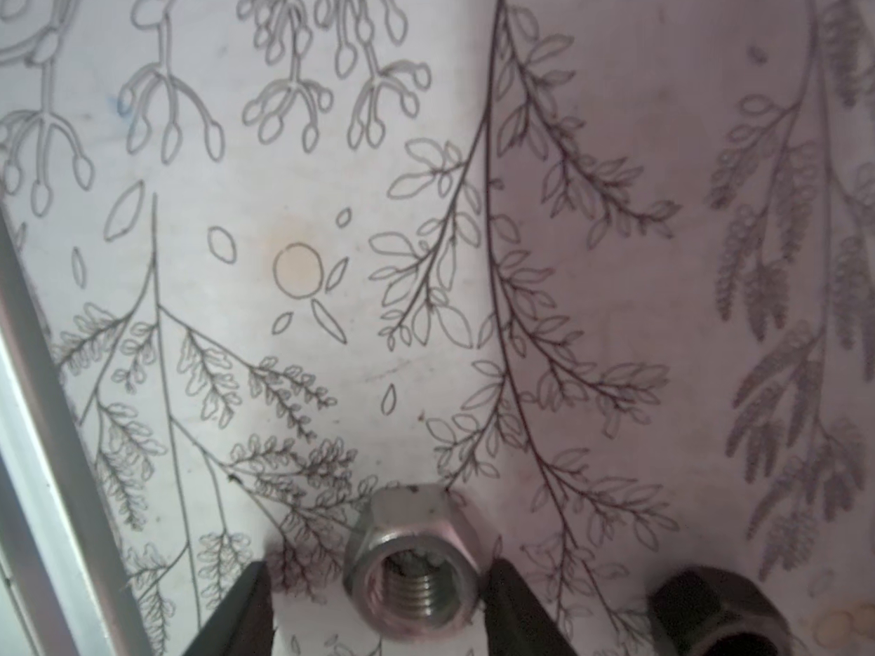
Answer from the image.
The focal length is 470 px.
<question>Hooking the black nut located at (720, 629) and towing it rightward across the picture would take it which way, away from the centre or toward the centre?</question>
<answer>away from the centre</answer>
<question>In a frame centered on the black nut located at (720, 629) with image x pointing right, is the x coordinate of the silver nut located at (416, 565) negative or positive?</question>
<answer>negative</answer>
